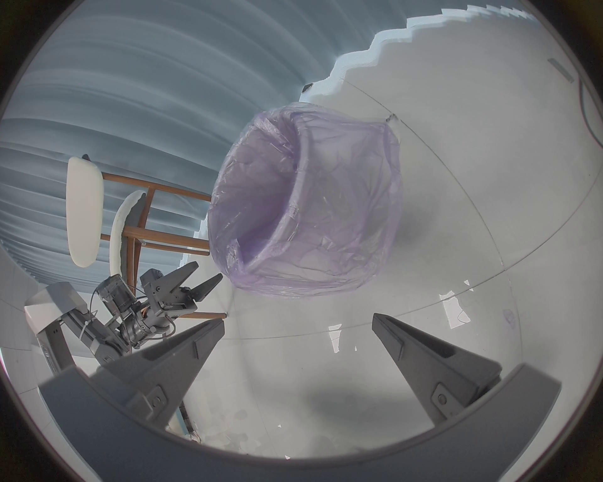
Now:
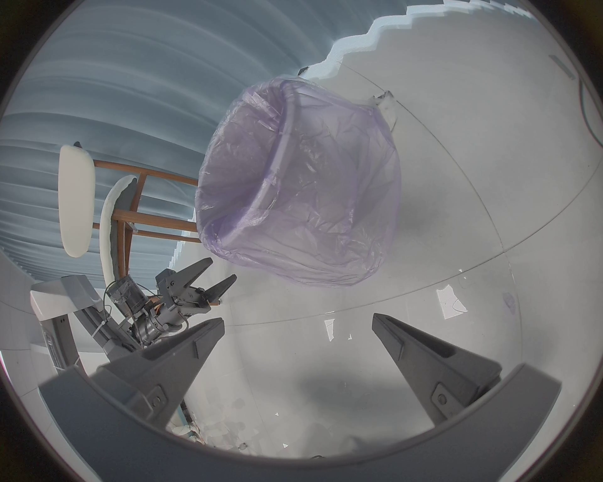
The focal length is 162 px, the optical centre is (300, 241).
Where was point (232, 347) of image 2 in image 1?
[237, 359]
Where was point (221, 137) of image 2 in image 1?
[234, 157]
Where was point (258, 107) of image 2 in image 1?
[269, 133]
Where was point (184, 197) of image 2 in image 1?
[192, 210]
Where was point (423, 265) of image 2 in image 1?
[427, 283]
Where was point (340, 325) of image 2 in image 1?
[346, 340]
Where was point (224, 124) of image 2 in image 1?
[237, 146]
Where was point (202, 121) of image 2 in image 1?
[211, 137]
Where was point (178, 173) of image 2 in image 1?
[187, 186]
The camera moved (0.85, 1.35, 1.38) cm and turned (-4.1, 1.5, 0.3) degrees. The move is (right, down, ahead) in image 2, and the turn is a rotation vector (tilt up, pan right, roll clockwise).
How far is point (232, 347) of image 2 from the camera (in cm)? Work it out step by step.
Match in image 1: (237, 359)
Lens distortion: too large to triangulate
Depth: about 57.2 cm
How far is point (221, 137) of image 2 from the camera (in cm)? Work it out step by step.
Match in image 1: (234, 157)
Lens distortion: too large to triangulate
Depth: about 23.4 cm
